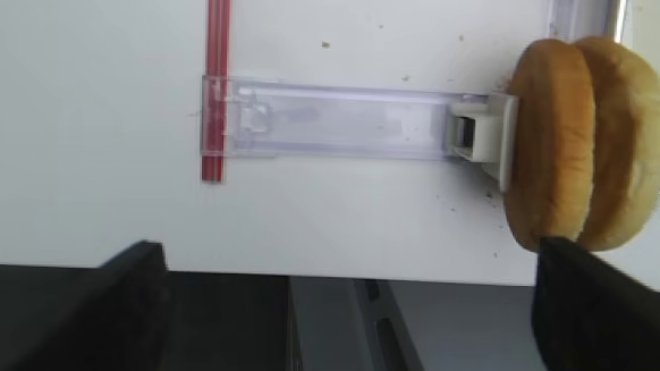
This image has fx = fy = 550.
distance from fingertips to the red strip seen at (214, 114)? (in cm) 17.1
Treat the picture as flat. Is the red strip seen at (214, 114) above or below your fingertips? above
